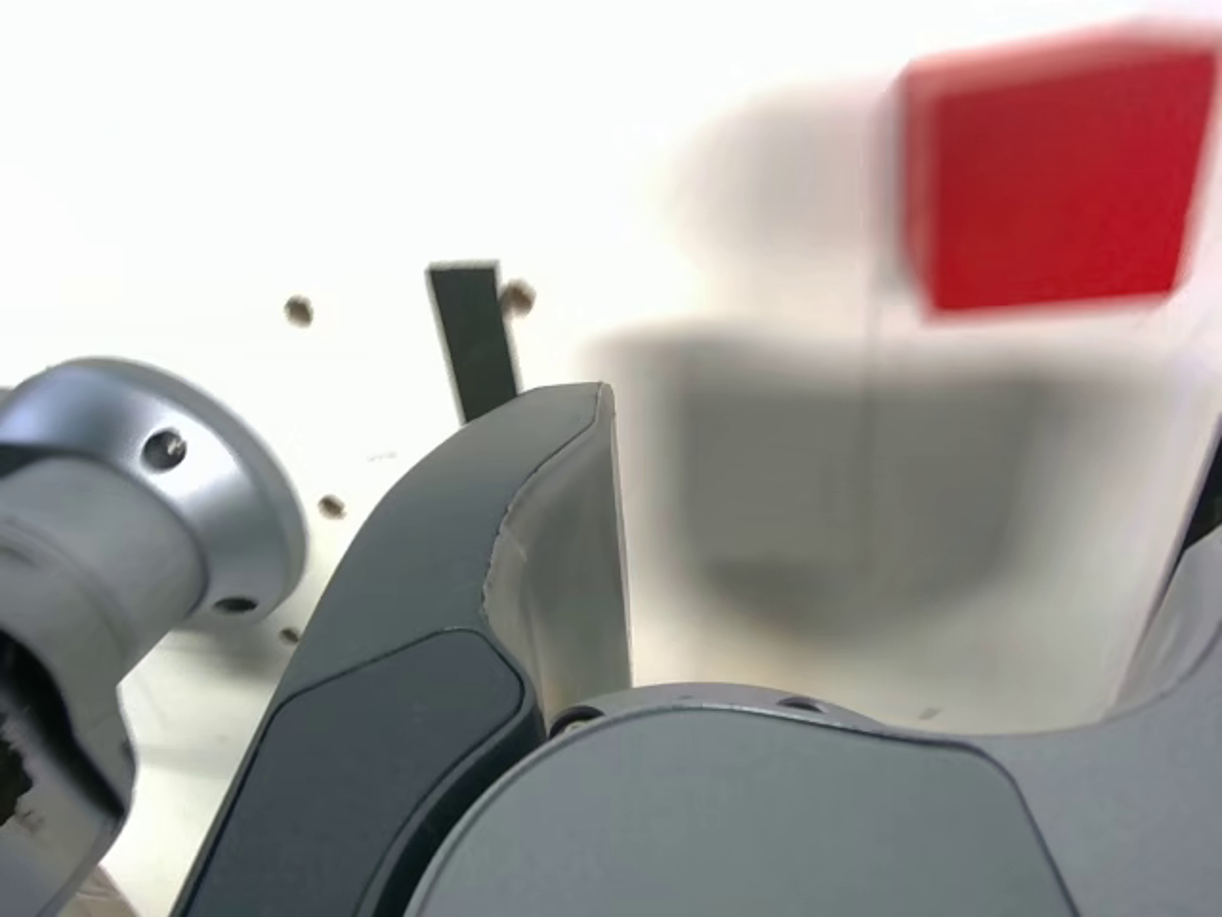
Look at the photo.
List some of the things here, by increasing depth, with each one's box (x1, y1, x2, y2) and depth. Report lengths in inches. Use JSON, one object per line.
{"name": "red block", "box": [901, 32, 1216, 311], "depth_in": 4.7}
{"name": "black strip", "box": [428, 264, 519, 422], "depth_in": 8.1}

